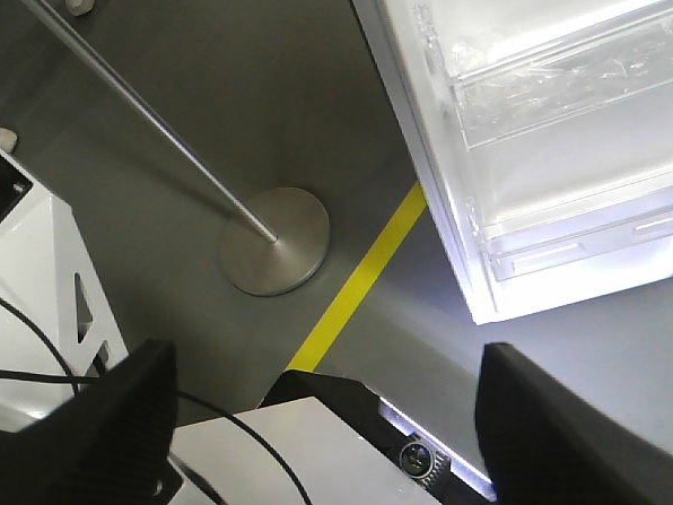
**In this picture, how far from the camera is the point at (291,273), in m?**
1.27

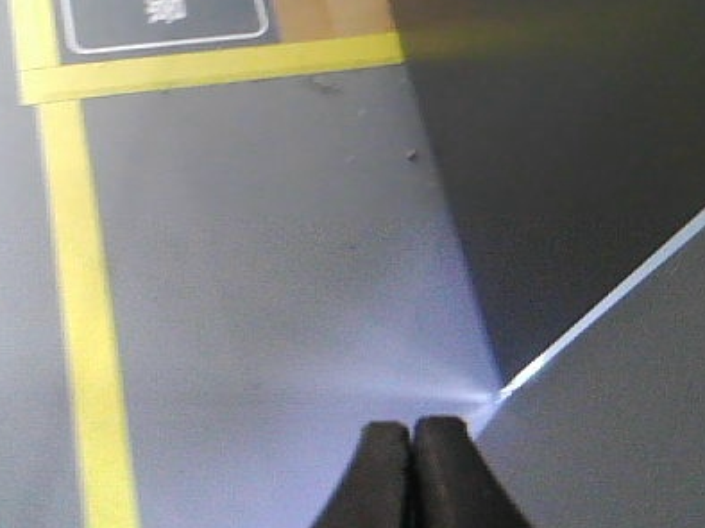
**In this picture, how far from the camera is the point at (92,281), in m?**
1.14

